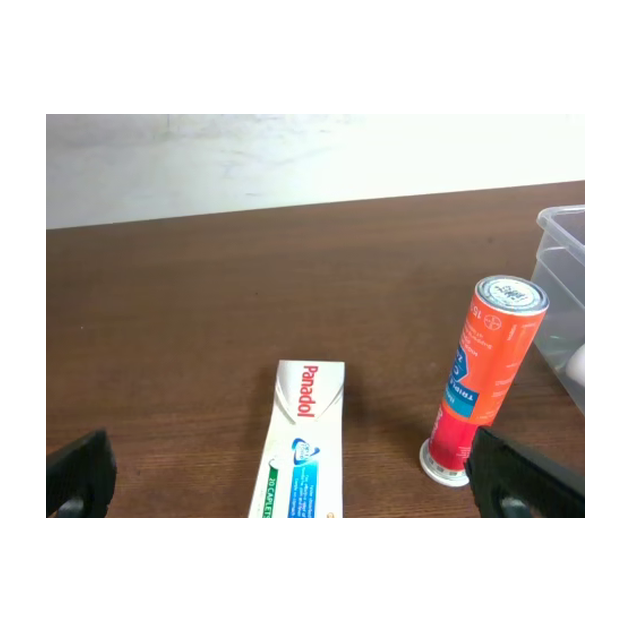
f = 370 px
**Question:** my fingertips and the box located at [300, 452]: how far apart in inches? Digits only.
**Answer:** 5.3

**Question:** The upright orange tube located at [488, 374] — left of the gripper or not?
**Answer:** No.

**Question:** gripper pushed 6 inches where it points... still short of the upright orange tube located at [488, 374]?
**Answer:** No.

